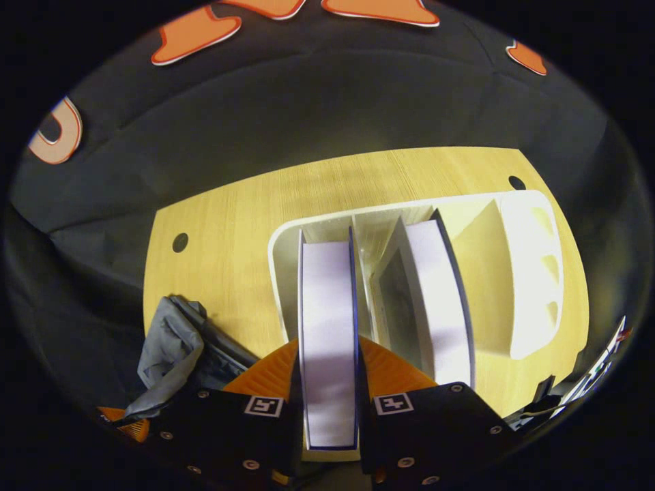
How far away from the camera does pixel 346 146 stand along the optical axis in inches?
16.21

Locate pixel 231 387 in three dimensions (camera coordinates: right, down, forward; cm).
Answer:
(-4.4, 7.4, 7.4)

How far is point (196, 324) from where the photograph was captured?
0.33 metres

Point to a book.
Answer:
(327, 307)

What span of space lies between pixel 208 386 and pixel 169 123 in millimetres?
510

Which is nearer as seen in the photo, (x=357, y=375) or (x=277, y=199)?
(x=357, y=375)

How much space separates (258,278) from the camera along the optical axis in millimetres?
377

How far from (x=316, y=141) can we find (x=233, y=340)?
1.478ft

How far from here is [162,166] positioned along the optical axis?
33.4 centimetres

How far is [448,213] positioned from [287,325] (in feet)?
0.69

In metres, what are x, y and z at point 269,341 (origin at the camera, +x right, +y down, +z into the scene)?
(-0.096, 0.183, 0.327)

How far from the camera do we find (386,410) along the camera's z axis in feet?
0.18

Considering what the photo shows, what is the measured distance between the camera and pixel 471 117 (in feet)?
0.98

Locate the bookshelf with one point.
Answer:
(527, 273)

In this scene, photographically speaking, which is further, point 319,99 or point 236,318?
point 236,318

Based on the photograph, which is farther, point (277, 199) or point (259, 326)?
point (277, 199)

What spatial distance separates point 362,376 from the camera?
0.09m

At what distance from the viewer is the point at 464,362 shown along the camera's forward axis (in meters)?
0.10

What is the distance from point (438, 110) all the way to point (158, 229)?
2.441 ft
